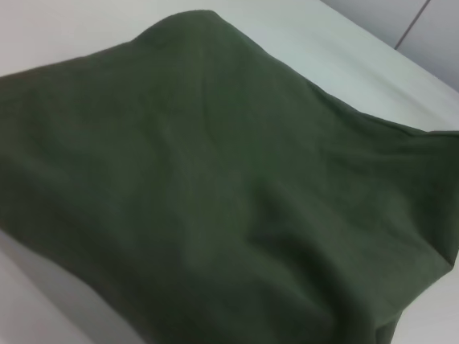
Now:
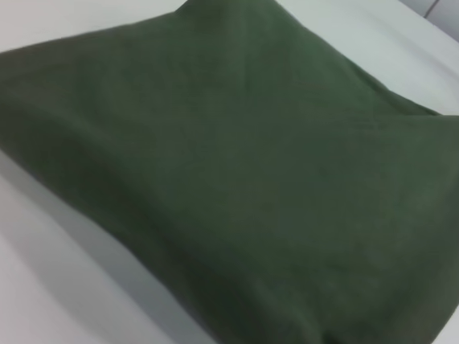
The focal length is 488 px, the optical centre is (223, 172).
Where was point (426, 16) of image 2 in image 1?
[396, 46]
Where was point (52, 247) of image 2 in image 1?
out of view
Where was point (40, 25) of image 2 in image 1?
out of view
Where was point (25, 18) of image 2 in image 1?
out of view
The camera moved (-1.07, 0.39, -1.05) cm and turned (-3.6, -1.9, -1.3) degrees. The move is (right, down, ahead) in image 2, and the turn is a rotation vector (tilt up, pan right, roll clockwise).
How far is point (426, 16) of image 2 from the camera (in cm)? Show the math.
Same point in image 1: (396, 46)
Lens distortion: small
With the camera's turn undone = (396, 46) rotated by (3.6, 1.9, 1.3) degrees = (421, 15)
Disparity in x = 421 - 426 = -5 px, too small to triangulate
Depth by eye ~ 81.0 cm
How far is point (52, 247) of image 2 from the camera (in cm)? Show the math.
Same point in image 1: out of view, so can't triangulate
Depth by eye ~ 21.0 cm
